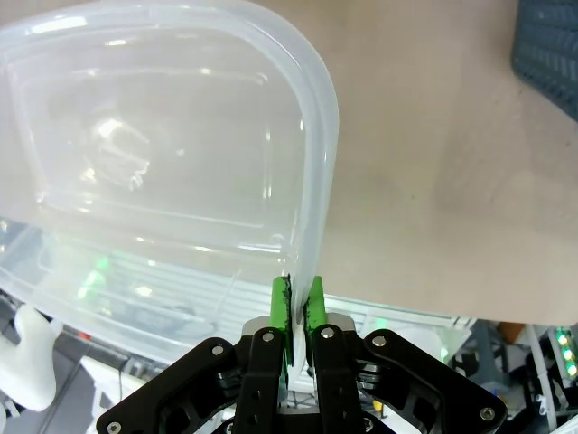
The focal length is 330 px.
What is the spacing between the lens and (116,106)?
253 millimetres

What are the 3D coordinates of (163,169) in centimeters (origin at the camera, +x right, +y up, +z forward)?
(-11.5, 5.0, 28.4)

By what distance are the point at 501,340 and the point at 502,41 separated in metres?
1.975

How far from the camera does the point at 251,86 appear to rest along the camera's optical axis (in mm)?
233

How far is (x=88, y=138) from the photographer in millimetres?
274

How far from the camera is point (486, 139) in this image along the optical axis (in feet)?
0.840

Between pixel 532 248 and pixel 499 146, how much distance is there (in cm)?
14.5

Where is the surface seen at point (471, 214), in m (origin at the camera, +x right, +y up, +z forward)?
(0.188, 0.009, 0.303)

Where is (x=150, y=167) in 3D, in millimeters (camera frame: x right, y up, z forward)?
(-130, 52, 285)

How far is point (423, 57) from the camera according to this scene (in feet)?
0.751

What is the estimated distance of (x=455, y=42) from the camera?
0.704 feet

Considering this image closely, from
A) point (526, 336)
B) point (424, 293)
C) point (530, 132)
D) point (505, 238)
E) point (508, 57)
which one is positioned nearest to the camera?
point (508, 57)

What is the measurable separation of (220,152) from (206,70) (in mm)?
70

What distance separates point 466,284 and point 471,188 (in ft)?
0.445

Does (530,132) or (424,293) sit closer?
(530,132)

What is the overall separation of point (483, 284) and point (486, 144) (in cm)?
18.6

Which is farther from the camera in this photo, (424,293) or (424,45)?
(424,293)

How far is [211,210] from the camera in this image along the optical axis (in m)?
0.299

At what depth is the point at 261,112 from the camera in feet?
0.803

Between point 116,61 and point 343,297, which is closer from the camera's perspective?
point 116,61

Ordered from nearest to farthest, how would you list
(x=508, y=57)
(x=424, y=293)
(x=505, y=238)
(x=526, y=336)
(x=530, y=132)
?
(x=508, y=57), (x=530, y=132), (x=505, y=238), (x=424, y=293), (x=526, y=336)

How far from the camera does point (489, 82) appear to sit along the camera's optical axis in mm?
226

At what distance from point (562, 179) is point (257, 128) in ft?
1.020
